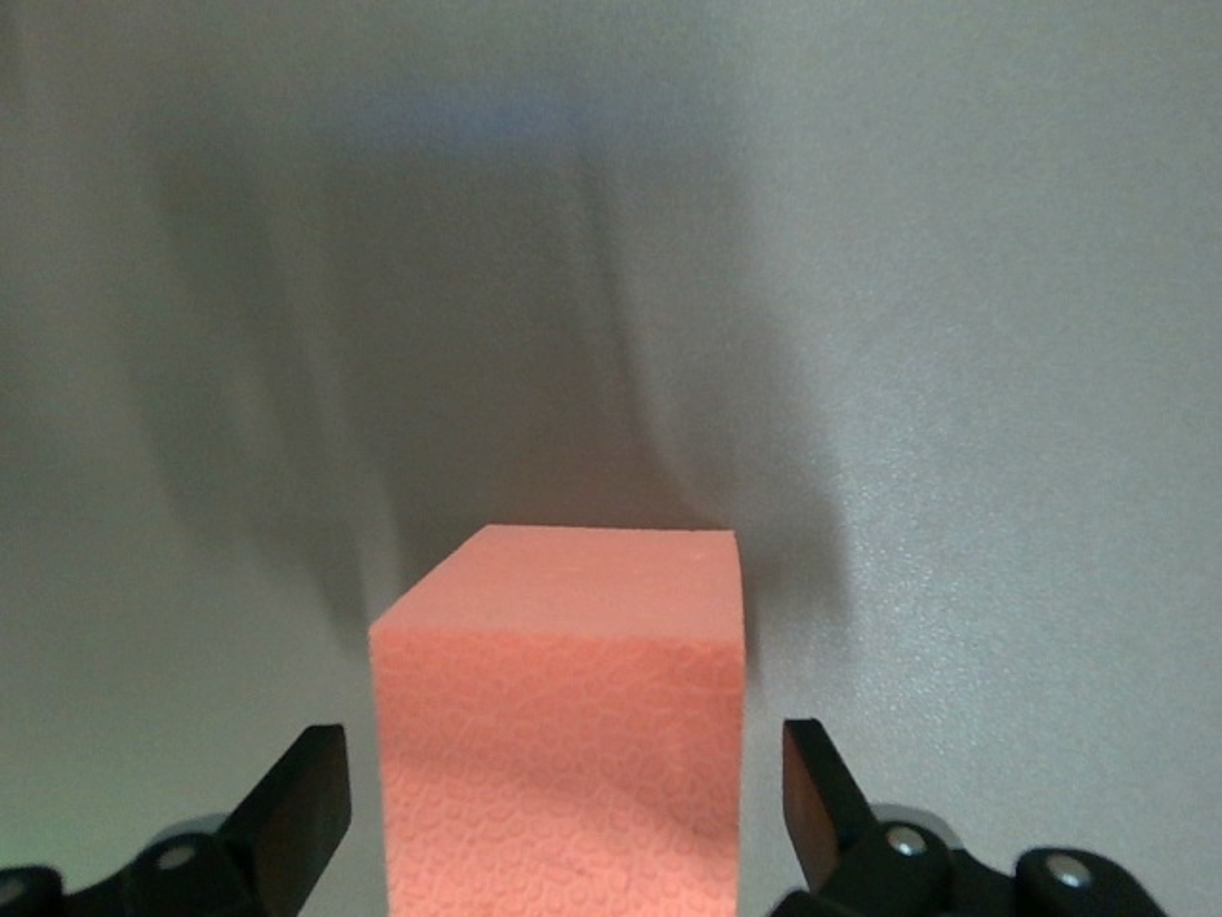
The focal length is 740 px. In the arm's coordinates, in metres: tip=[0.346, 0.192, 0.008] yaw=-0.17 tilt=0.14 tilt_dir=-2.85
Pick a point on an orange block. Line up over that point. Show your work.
Orange block: at (558, 669)
Spot straight below the gripper: (566, 730)
Offset right in the image ≈ 0.008 m
Offset up in the image ≈ 0.037 m
Image right, in the arm's axes = (cos(yaw), sin(yaw)) = (cos(-0.17), sin(-0.17)) = (0.986, -0.169)
Image up, in the arm's axes = (-sin(yaw), cos(yaw)) = (0.169, 0.986)
Move = offset right × image right + offset up × image up = 0.008 × (0.986, -0.169) + 0.037 × (0.169, 0.986) = (0.014, 0.035) m
Goal = tip + move = (0.346, 0.192) + (0.014, 0.035) = (0.360, 0.227) m
Length of the move = √(0.014² + 0.035²) = 0.038 m
Lined up before moving (within 0.02 m)? 0.038 ≥ 0.02, so no
